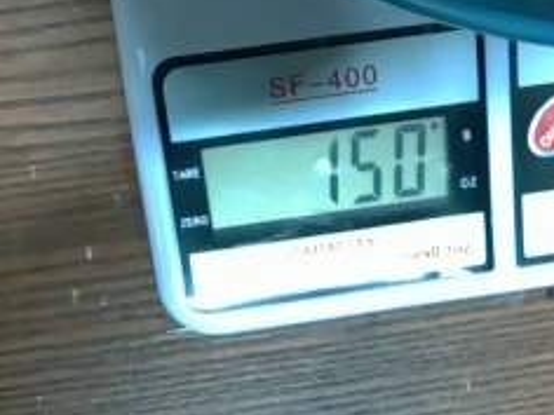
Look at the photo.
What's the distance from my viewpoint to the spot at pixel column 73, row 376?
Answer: 18.3cm
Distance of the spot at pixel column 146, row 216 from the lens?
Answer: 16.4cm
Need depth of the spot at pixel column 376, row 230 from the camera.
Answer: 16.7cm
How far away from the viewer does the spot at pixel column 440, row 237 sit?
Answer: 16.9cm
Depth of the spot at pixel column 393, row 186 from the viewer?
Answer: 16.4cm
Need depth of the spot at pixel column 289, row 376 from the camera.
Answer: 18.8cm
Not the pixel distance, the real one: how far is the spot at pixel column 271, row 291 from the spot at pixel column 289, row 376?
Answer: 3.1cm
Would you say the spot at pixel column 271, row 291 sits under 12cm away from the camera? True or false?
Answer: false
